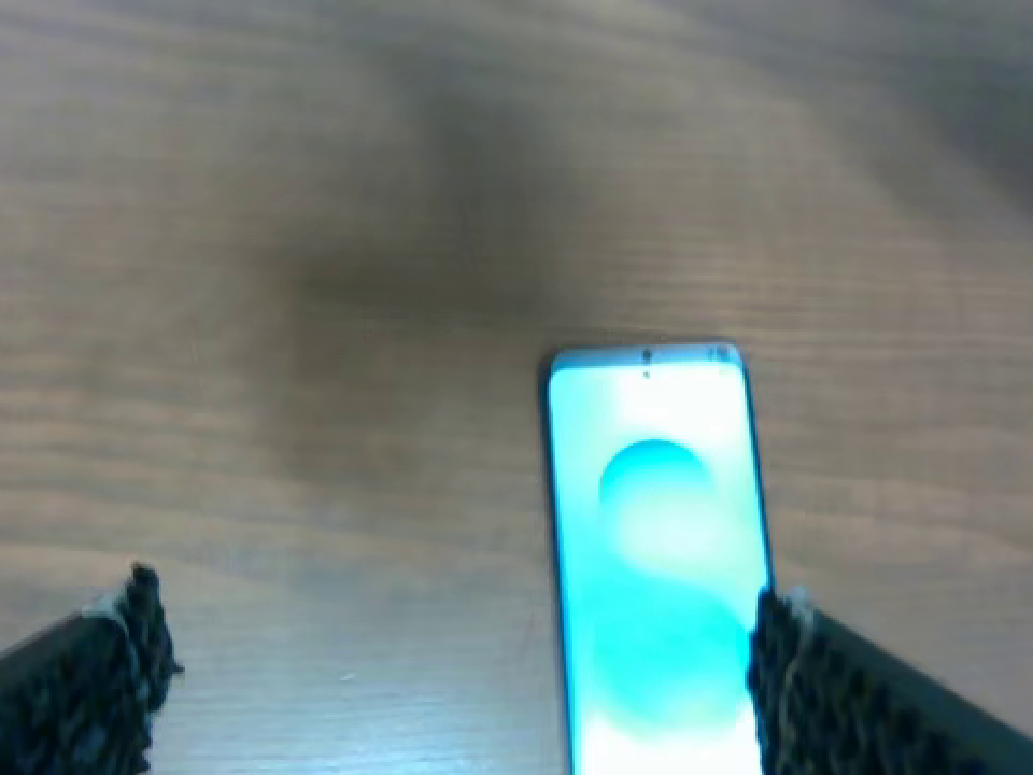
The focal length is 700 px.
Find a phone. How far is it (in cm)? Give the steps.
Location: (659, 515)
Edge pixels: (556, 569), (768, 554)
Size in pixels = √((768 - 556)² + (569 - 554)²) = 213 px
Actual size ≈ 7.0 cm
Depth = focal length · actual size / size in pixels = 700 · 7.0 / 213 = 23.0 cm
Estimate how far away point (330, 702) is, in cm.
20.3
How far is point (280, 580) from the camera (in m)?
0.206
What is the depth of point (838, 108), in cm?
26.3
